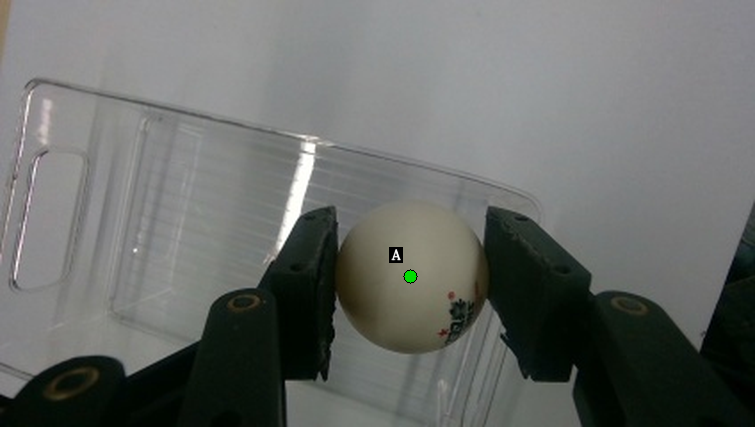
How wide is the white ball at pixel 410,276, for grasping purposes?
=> approximately 33mm
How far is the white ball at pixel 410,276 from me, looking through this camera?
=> approximately 76mm
